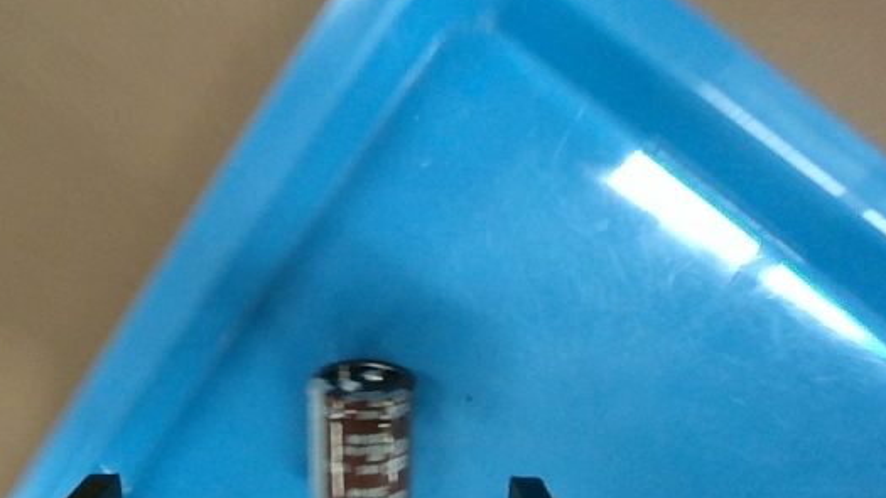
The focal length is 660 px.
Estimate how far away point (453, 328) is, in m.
0.193
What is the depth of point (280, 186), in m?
0.162
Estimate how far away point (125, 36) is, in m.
0.191
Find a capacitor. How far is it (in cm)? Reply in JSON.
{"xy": [360, 397], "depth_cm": 17.3}
